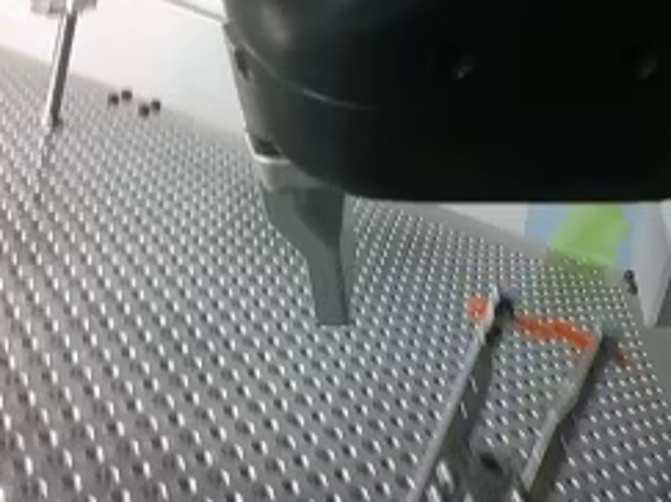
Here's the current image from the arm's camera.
Question: Which one is more in the foreground, the point at (597, 260) or the point at (214, 448)?
A) the point at (214, 448)
B) the point at (597, 260)
Answer: A

Question: Depth reading at the point at (628, 456)?
A) 19.0 in
B) 4.0 in
C) 8.8 in
Answer: A

Question: Compute the norm of the vector from the point at (178, 365) to the point at (385, 249).
A) 11.0 in
B) 6.2 in
Answer: A

Question: Compare the depth of the point at (178, 365) and the point at (17, 211); which is closer to the camera?
A) the point at (178, 365)
B) the point at (17, 211)
Answer: A

Question: 60 in — is the point at (385, 249) closer than that to the camera?
A) No
B) Yes
Answer: B

Question: Tell me the distance between the point at (17, 211) and the point at (214, 448).
A) 83.5 in
B) 40.8 in
C) 19.9 in
D) 9.7 in
Answer: D

Question: What is the depth value of the point at (266, 439)?
A) 10.0 in
B) 15.8 in
Answer: B

